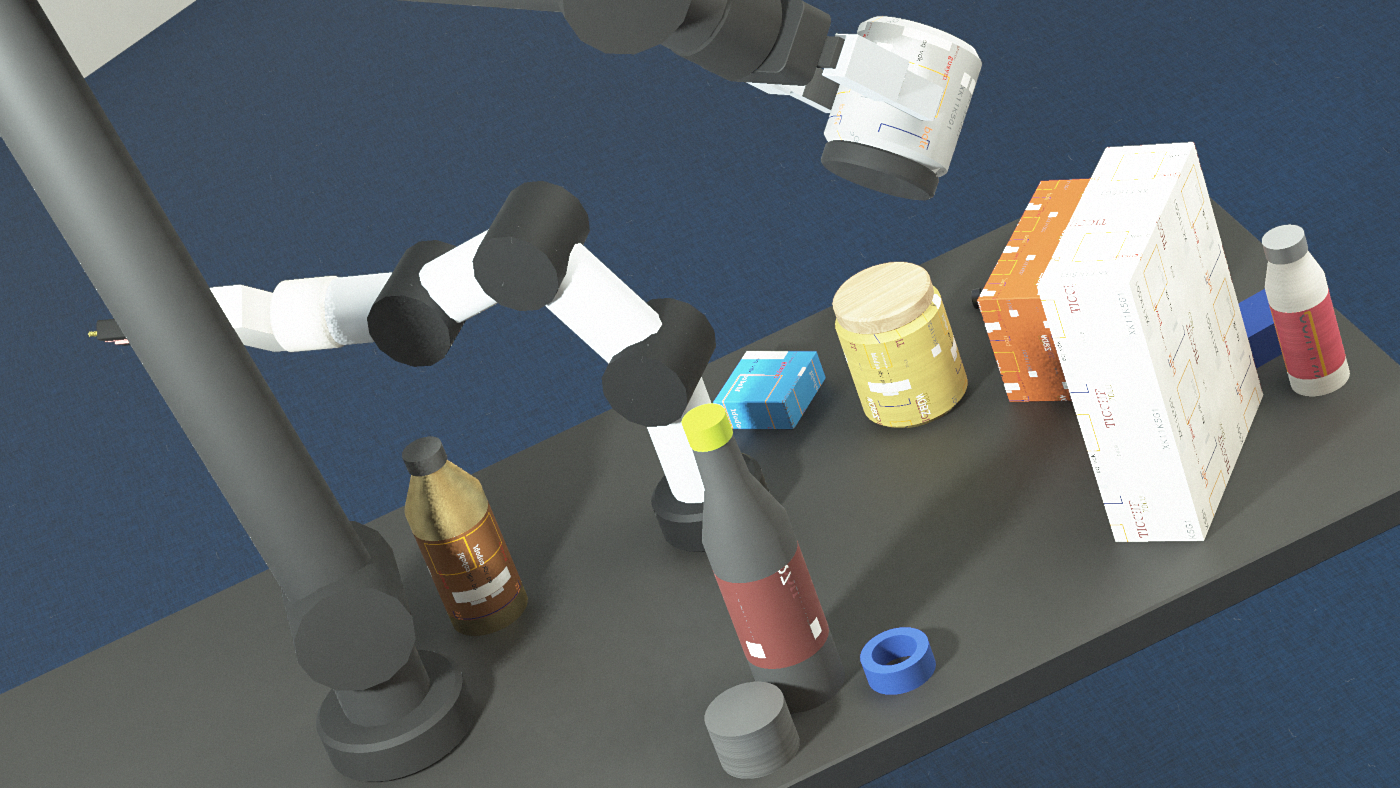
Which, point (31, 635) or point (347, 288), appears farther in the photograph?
point (31, 635)

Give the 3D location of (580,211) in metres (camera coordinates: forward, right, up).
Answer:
(2.688, -0.085, 0.130)

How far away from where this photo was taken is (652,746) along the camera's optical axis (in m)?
2.590

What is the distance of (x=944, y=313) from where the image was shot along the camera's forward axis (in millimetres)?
2790

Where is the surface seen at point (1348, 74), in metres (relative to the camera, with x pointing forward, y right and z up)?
(4.242, 0.727, 0.358)

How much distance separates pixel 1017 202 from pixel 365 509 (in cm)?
80.4

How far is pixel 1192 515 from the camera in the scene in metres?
2.578

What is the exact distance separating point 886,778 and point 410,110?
1.664 meters

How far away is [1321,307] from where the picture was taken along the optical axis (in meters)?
2.651

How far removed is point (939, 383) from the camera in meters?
2.791

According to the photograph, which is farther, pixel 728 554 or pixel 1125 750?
pixel 1125 750

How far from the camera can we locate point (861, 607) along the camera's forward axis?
2.647 meters

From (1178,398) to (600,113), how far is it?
223.1cm

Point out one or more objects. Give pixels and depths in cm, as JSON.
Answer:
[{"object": "box", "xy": [771, 389], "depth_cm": 286.1}, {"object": "bottle", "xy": [1303, 314], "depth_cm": 264.9}]

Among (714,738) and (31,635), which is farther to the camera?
(31,635)

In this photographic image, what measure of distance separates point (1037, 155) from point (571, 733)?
1812 millimetres

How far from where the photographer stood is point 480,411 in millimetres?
4218

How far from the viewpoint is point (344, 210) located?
185.26 inches
